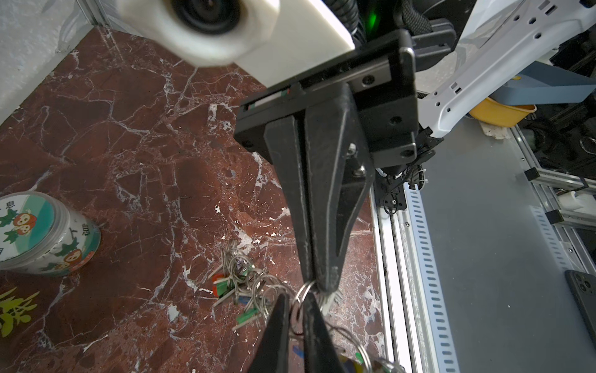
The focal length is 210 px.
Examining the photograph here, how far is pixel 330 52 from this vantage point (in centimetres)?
10.0

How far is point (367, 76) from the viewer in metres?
0.102

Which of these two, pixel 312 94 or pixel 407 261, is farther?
pixel 407 261

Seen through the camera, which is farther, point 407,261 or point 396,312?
point 407,261

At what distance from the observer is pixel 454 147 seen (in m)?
0.596

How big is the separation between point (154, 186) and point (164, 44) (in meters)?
0.387

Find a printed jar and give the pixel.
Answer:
(42, 232)

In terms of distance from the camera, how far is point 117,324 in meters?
0.286

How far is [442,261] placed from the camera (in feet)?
1.406

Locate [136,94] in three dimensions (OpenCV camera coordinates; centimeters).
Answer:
(-34.9, -18.5, 45.5)

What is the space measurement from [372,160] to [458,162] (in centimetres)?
59.2

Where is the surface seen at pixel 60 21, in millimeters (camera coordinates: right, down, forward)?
(-544, -352, 482)

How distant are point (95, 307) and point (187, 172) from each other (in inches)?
8.82

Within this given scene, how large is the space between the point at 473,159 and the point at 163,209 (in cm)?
77.1

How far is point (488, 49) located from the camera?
294mm

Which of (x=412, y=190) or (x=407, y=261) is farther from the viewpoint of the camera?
(x=412, y=190)

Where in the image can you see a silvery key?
(334, 298)

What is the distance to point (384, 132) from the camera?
0.123 m

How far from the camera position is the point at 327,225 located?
0.308 ft
